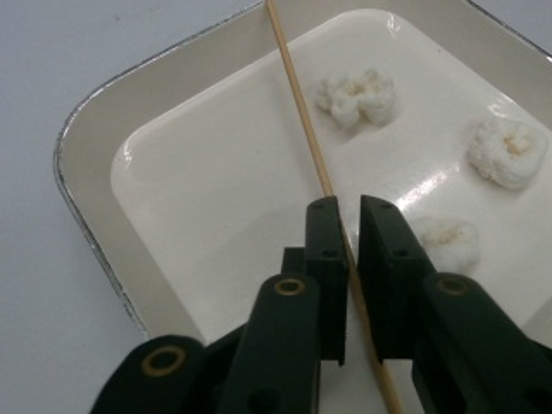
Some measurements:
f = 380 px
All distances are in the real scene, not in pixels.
A straight line from the spot at [547, 342] to the spot at [468, 16] would be 11.4 centimetres long.
The camera is separated from the spot at [468, 16] by 13.3 centimetres.
The camera sees the spot at [430, 200] at a depth of 11.8 centimetres.
The straight-line distance between the spot at [466, 94] and the spot at [430, 200] is 4.9 centimetres.
